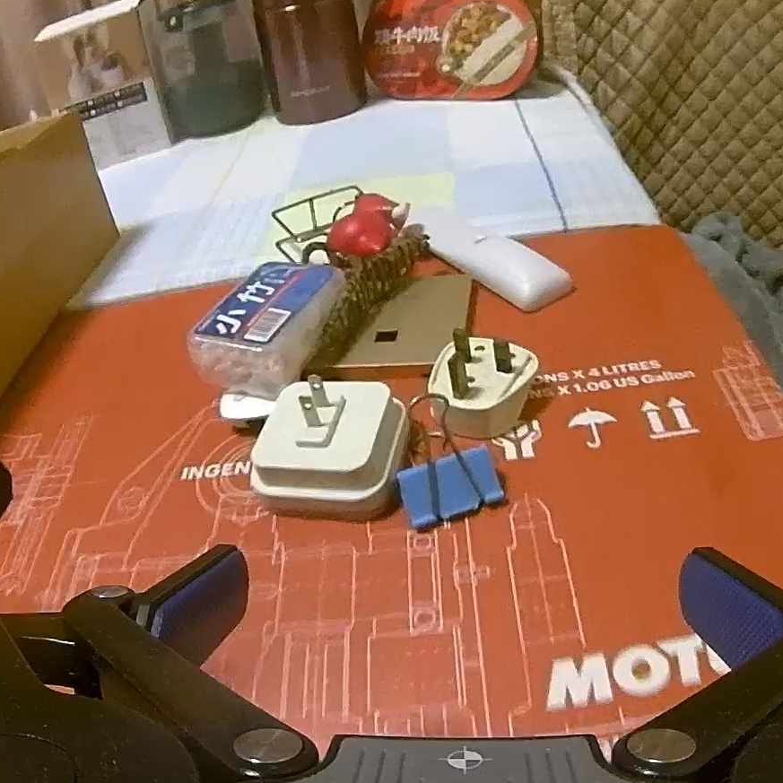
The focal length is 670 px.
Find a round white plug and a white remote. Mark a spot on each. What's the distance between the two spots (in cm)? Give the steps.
Round white plug: pixel (482, 387), depth ≈ 31.2 cm
White remote: pixel (507, 270), depth ≈ 39.6 cm
Difference in the image plane ≈ 7.2 cm
Depth difference = 39.6 - 31.2 = 8.4 cm
Total distance = √(difference in the image plane² + depth difference²) = √(7.2² + 8.4²) = 11.1 cm
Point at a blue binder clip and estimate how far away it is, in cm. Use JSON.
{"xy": [448, 487], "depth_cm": 28.1}
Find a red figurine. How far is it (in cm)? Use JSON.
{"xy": [363, 230], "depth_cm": 40.8}
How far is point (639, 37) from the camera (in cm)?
70.5
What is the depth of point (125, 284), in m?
0.47
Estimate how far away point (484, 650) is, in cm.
23.2
